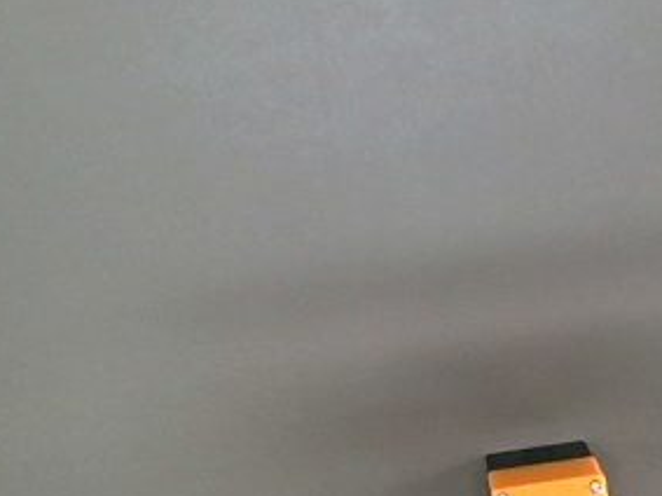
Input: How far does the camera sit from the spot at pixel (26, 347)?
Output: 64.4 centimeters
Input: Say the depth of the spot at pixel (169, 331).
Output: 63.2 centimeters
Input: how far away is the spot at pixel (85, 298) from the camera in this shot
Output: 63.5 centimeters
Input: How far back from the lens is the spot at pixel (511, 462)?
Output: 61.0 centimeters
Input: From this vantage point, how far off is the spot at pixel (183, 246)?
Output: 62.3 centimeters
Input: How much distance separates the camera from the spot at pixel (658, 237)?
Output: 58.9 centimeters
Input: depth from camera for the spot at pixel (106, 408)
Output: 64.5 centimeters
